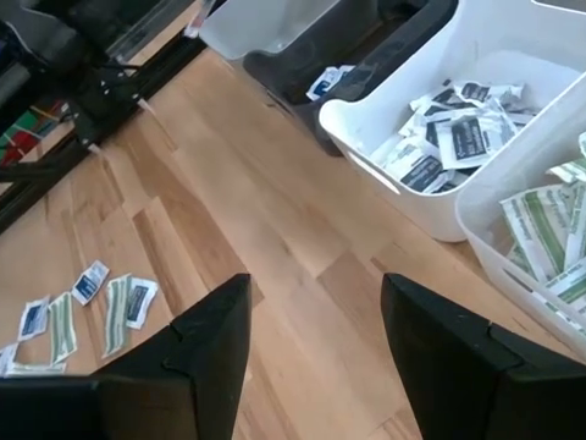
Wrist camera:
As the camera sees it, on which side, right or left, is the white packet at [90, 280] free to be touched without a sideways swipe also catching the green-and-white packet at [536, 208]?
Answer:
left
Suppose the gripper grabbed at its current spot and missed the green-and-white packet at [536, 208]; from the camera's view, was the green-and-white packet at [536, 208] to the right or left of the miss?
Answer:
right
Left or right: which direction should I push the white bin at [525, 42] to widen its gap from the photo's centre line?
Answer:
right
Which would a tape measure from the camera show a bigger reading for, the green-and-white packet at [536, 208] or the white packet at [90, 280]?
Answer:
the white packet
